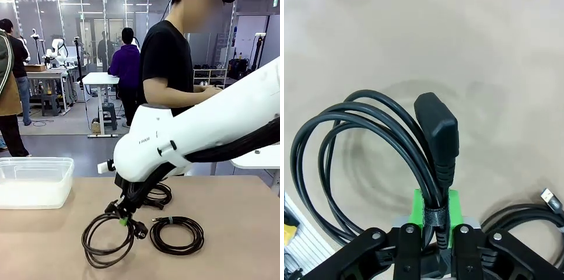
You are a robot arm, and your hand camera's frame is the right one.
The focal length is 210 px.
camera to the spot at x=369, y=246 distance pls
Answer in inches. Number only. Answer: 3.3
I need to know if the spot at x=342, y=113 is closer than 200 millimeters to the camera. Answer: Yes
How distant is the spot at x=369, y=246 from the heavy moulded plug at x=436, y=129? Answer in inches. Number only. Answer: 2.5
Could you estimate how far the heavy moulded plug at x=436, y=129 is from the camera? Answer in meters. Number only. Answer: 0.101
